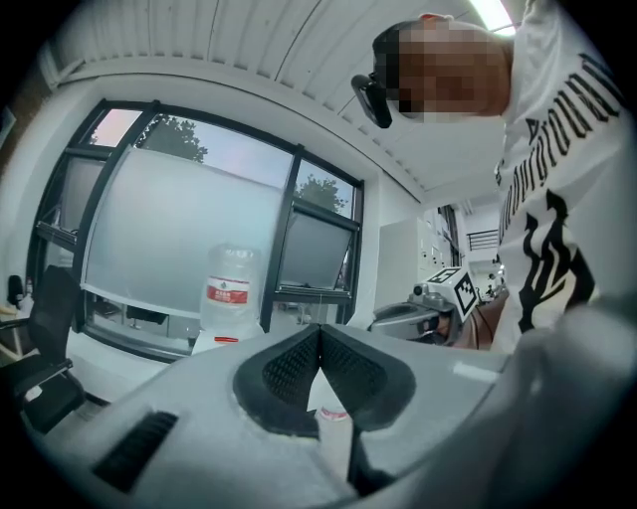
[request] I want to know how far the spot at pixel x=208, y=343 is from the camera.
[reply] Approximately 0.53 metres.
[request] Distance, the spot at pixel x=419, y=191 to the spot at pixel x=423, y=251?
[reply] They're about 1.63 metres apart.
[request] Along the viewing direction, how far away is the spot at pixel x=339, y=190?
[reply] 1.80 metres from the camera.
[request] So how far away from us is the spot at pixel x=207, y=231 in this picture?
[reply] Around 1.02 metres.
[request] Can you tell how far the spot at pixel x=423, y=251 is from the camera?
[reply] Estimated at 1.13 metres.
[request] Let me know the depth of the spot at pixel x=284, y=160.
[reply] Approximately 1.41 metres.
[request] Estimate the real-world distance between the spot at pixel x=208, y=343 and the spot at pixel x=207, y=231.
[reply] Just about 0.84 metres.
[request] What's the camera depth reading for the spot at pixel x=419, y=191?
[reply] About 2.14 metres from the camera.
